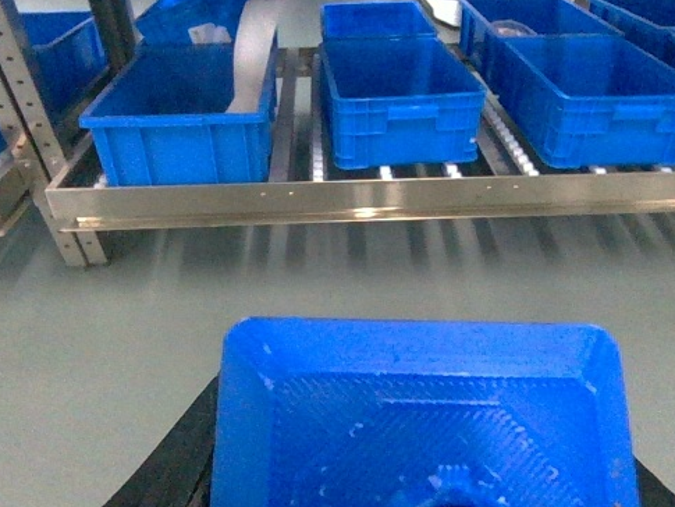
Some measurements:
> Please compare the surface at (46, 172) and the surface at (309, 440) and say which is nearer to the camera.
surface at (309, 440)
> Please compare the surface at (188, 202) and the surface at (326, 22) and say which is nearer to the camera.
surface at (188, 202)
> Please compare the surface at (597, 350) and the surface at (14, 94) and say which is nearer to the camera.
surface at (597, 350)
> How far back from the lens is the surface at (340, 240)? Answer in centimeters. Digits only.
156.3
